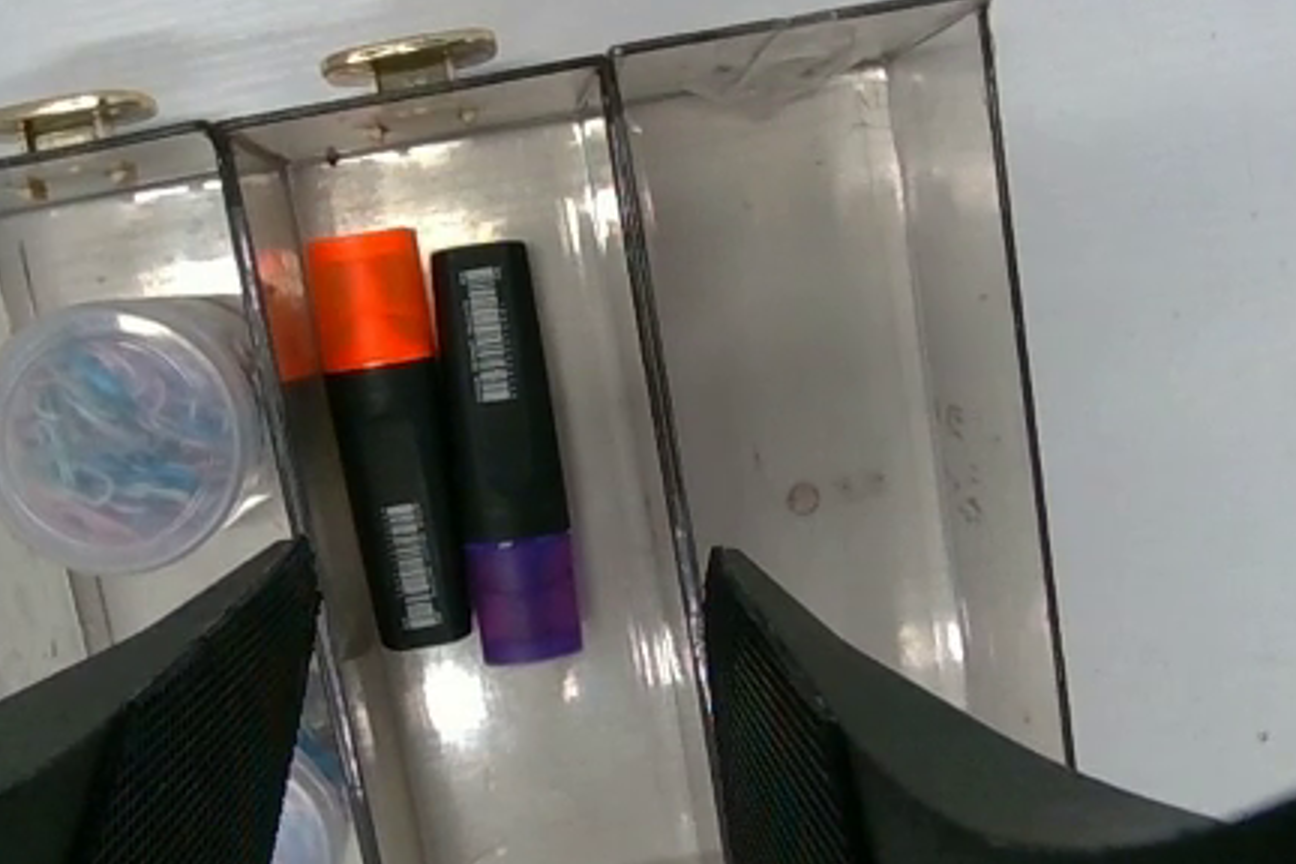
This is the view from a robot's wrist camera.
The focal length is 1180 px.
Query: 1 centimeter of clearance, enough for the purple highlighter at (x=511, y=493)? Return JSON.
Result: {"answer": false}
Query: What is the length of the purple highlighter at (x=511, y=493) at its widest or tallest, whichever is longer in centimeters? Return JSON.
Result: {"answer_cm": 10.3}
